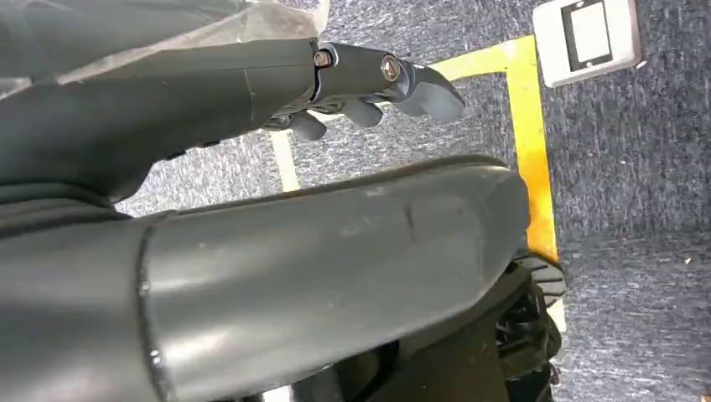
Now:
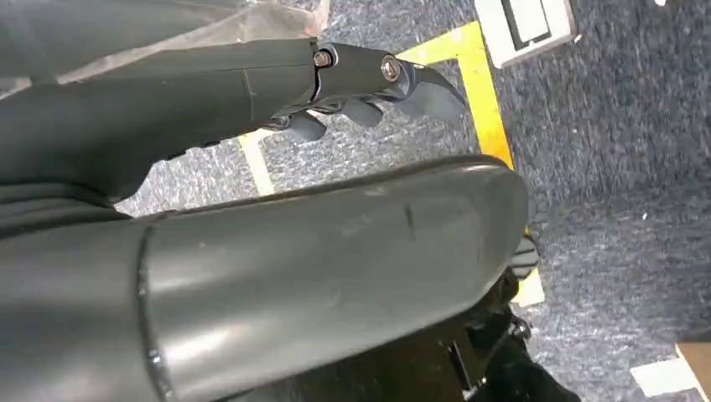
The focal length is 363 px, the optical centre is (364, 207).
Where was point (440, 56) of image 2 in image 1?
[488, 68]
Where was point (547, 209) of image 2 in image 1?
[581, 239]
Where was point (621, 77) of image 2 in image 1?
[684, 111]
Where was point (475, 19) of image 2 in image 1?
[531, 33]
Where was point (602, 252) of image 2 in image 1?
[635, 291]
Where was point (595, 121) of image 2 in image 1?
[647, 155]
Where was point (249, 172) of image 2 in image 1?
[275, 163]
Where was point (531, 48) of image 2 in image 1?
[588, 71]
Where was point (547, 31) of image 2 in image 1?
[609, 53]
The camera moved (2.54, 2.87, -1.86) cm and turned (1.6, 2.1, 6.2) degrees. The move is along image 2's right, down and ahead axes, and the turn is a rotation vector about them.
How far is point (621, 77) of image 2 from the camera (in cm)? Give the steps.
Same point in image 1: (684, 111)
Lens distortion: small
With the camera's turn undone = (684, 111) rotated by (-1.6, -2.1, -6.2) degrees = (648, 93)
Shift in x = 648 − 621 = 27 px
Pixels from centre = 648 − 364 = 284 px
Depth = (focal length × move right − pixels from centre × move ahead) ÷ shift = (363 × 2.54 − 284 × (-1.86)) ÷ 27 = (922.02 − (-528.24)) ÷ 27 = 1450.26 ÷ 27 = 53.7 cm
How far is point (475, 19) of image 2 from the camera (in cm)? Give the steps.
Same point in image 1: (531, 33)
Lens distortion: small
With the camera's turn undone = (531, 33) rotated by (-1.6, -2.1, -6.2) degrees = (495, 32)
Shift in x = 495 − 475 = 20 px
Pixels from centre = 495 − 364 = 131 px
Depth = (focal length × move right − pixels from centre × move ahead) ÷ shift = (363 × 2.54 − 131 × (-1.86)) ÷ 20 = (922.02 − (-243.66)) ÷ 20 = 1165.68 ÷ 20 = 58.3 cm
